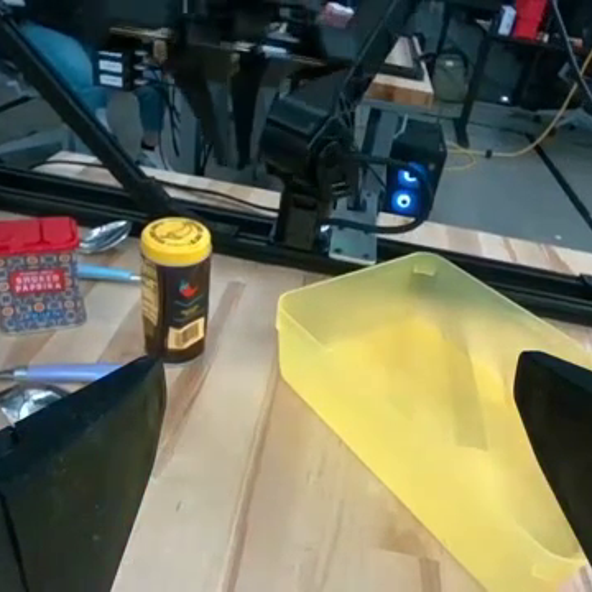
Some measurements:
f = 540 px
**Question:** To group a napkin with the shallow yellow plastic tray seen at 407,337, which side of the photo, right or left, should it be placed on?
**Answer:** Right.

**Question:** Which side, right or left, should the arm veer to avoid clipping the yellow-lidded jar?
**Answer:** Right.

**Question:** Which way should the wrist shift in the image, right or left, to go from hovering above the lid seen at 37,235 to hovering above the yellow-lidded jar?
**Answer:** Right.

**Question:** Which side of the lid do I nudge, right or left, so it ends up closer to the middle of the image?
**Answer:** Left.

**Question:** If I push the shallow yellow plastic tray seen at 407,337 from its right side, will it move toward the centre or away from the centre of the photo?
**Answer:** Toward the centre.

